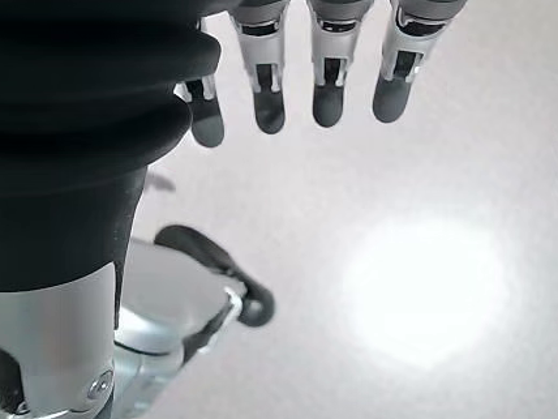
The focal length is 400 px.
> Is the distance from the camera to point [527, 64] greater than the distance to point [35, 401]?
Yes.
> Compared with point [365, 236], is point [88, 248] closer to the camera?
Yes.
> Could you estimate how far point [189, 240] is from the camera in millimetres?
583 mm.
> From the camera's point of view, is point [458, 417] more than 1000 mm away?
No.
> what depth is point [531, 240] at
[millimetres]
586 mm.
